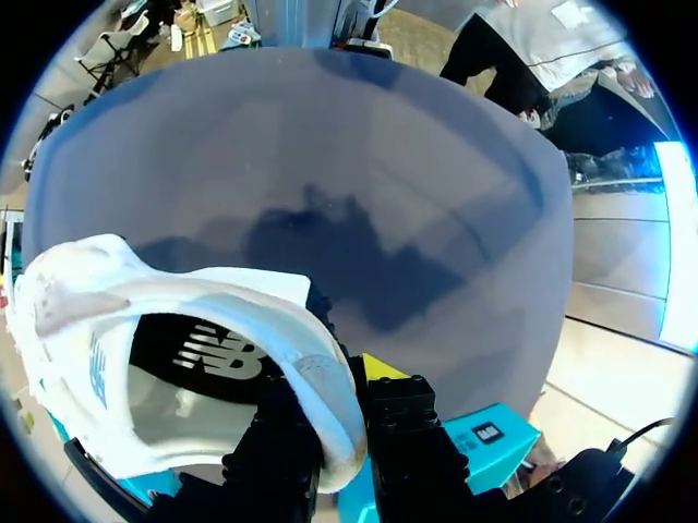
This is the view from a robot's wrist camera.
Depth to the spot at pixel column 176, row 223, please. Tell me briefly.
Roughly 238mm.
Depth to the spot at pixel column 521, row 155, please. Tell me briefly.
Roughly 331mm.
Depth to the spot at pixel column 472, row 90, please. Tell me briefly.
Roughly 299mm.
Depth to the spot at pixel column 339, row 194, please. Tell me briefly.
Roughly 275mm.
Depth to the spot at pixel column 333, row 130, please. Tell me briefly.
Roughly 265mm.
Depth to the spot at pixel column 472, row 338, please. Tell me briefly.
Roughly 332mm.
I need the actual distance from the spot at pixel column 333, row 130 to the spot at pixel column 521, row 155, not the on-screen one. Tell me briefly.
Best guess: 388mm.
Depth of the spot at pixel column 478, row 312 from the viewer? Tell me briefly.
I'd say 329mm.
